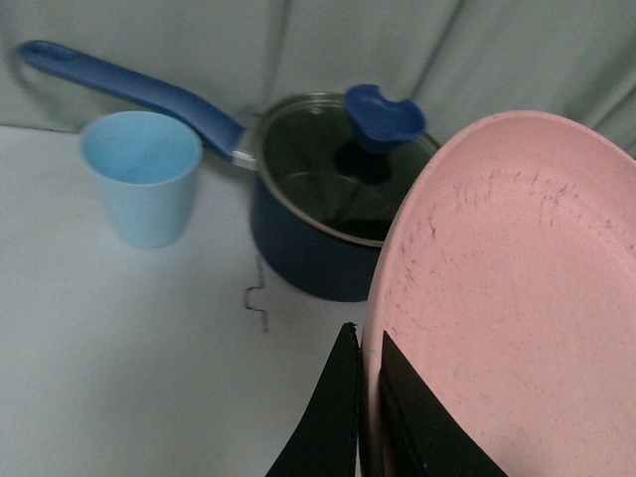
Pixel [533, 273] is at a depth of 16.0 cm.
The light blue cup at [144, 174] is at a depth of 32.0 cm.
Pixel [614, 452] is at a depth of 14.6 cm.
Pixel [62, 182] is at a depth of 33.6 cm.
